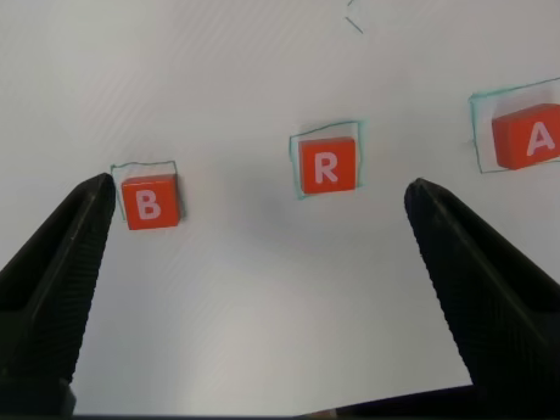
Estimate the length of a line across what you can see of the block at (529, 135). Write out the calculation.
Real size ≈ 3.1 cm
Endpoints: (523, 110), (536, 163)
Apparent size = √((536 − 523)² + (163 − 110)²) = 55 px
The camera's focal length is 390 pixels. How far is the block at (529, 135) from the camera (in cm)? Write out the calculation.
Depth = focal length × real size ÷ apparent size = 390 × 3.1 ÷ 55 = 22.0 cm
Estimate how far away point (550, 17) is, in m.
0.211
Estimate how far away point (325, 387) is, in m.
0.285
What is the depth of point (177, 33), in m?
0.216
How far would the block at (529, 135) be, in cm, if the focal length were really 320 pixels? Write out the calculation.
Depth = focal length × real size ÷ apparent size = 320 × 3.1 ÷ 55 = 18.0 cm
